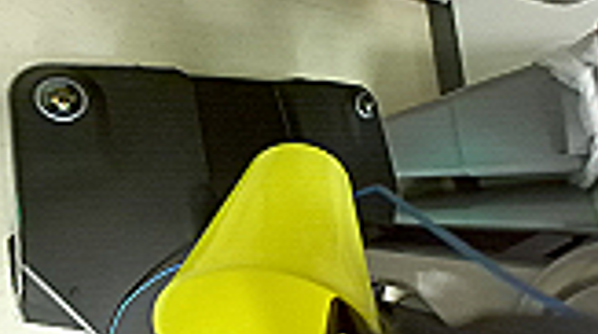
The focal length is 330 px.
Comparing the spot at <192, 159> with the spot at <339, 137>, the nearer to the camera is the spot at <192, 159>.
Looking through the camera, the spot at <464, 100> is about 0.815 metres away.
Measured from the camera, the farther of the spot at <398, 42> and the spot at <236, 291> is the spot at <398, 42>.
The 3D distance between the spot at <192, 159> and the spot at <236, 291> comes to 0.357 metres.
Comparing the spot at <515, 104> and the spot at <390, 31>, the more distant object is the spot at <390, 31>.
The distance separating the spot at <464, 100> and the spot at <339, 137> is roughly 0.369 metres.
